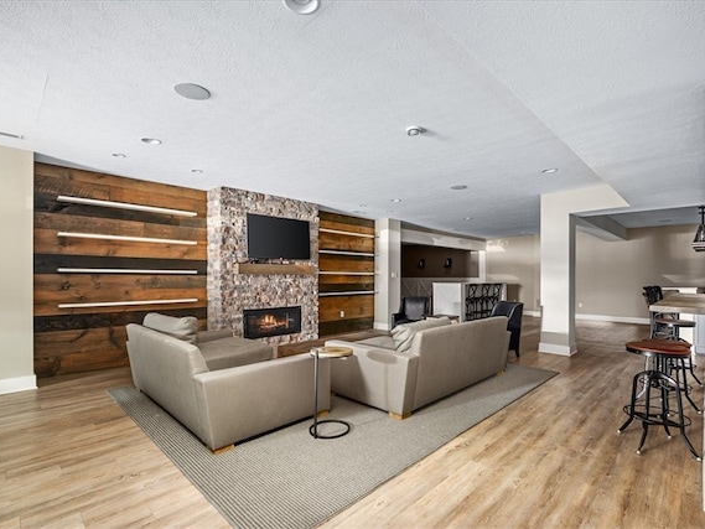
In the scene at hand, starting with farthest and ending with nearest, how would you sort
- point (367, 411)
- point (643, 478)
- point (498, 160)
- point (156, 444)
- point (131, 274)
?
point (131, 274) > point (498, 160) > point (367, 411) > point (156, 444) > point (643, 478)

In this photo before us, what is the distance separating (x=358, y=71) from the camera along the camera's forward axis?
2415 mm

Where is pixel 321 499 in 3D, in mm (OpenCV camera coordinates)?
(-171, 1330, 2130)

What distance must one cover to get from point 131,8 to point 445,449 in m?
3.26

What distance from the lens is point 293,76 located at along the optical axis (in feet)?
8.19

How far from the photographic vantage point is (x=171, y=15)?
1.93 metres

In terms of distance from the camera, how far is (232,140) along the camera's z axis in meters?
3.74

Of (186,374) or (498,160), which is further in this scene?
(498,160)

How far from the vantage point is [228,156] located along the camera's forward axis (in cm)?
425

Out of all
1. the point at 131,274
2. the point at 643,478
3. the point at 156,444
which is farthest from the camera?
the point at 131,274

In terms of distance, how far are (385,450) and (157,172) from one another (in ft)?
14.4

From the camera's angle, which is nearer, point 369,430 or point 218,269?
point 369,430

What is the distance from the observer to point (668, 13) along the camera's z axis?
1.57 metres

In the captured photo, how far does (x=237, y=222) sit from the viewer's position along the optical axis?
234 inches

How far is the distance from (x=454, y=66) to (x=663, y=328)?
17.4 feet

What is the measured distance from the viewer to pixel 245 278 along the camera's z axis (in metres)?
6.03

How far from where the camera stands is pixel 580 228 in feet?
25.1

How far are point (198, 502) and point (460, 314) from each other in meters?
6.39

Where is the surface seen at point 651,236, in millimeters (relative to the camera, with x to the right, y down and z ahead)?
(7780, -740, 9448)

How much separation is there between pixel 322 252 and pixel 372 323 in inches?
88.9

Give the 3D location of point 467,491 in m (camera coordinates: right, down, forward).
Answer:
(0.68, 1.34, 2.19)

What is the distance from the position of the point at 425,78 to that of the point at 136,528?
306 centimetres

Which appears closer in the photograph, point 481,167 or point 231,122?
point 231,122
